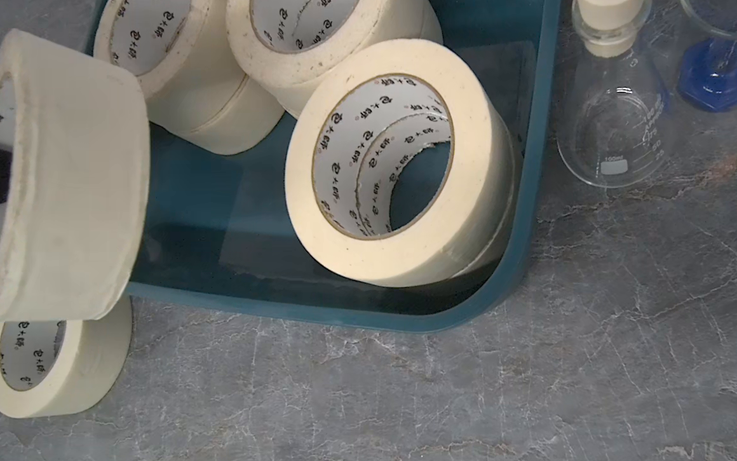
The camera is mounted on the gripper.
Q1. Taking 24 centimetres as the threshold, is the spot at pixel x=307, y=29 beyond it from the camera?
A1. Yep.

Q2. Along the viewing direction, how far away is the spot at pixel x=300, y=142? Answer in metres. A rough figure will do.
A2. About 0.25 metres from the camera.

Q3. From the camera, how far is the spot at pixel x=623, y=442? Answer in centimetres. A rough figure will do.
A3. Somewhere near 19 centimetres.

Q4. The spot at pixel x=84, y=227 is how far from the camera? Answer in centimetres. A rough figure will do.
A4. Close to 20 centimetres.

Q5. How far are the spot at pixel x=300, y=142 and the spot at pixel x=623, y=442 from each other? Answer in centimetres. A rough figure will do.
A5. The distance is about 23 centimetres.

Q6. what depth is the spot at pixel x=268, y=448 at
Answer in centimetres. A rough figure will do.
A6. 31 centimetres.

